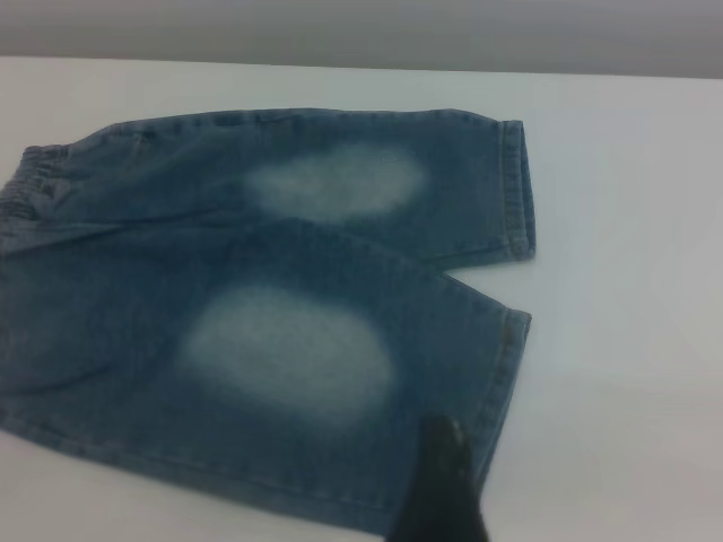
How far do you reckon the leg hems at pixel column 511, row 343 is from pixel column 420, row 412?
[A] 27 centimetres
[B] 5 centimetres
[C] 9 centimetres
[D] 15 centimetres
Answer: [C] 9 centimetres
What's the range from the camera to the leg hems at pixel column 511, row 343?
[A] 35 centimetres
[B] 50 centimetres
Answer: [B] 50 centimetres
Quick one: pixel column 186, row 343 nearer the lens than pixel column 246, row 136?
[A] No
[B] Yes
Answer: [B] Yes
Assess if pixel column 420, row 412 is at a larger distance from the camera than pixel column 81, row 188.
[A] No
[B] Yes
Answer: [A] No
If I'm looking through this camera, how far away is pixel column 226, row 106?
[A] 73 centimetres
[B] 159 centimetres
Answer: [A] 73 centimetres
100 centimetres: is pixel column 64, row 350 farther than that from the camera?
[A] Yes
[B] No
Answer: [B] No
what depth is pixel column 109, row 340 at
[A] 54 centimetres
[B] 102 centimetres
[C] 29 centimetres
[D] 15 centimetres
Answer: [A] 54 centimetres
